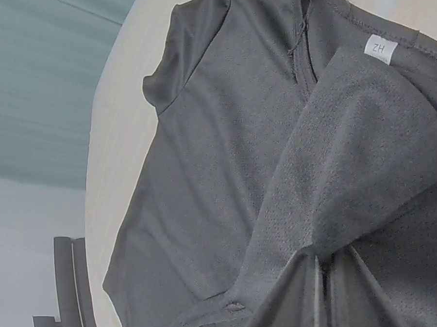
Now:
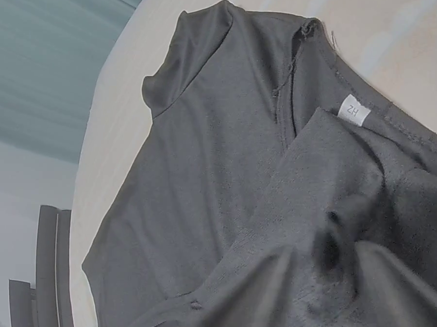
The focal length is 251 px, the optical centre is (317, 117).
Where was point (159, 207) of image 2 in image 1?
[177, 202]
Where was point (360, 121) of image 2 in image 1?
[387, 59]
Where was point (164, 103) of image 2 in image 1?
[168, 97]
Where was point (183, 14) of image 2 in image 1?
[176, 7]
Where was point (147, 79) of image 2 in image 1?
[146, 79]
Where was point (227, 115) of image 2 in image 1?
[240, 89]
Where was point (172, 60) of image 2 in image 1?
[170, 55]
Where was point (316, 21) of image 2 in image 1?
out of view
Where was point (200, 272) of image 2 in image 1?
[232, 259]
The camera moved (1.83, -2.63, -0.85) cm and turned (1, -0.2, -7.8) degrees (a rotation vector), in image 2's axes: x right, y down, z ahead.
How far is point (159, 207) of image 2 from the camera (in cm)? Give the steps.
In image 1: (177, 202)
Lens distortion: too large to triangulate
Depth by eye ≈ 23.4 cm
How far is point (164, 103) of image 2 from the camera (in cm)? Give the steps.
In image 1: (168, 97)
Lens distortion: too large to triangulate
Depth by eye ≈ 29.4 cm
